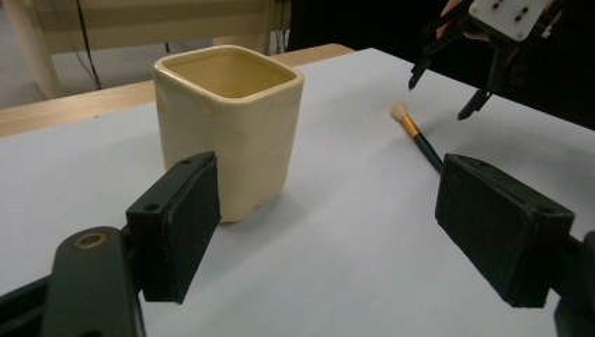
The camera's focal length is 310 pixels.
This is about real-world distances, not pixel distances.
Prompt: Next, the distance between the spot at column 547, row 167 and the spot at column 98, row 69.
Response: 2.283 m

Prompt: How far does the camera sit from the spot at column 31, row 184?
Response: 0.251 m

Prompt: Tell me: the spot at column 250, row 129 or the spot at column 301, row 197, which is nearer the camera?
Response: The spot at column 250, row 129

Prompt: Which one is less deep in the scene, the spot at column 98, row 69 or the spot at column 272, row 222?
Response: The spot at column 272, row 222

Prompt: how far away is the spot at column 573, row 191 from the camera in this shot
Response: 0.360 m

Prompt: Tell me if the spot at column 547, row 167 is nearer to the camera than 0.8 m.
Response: Yes

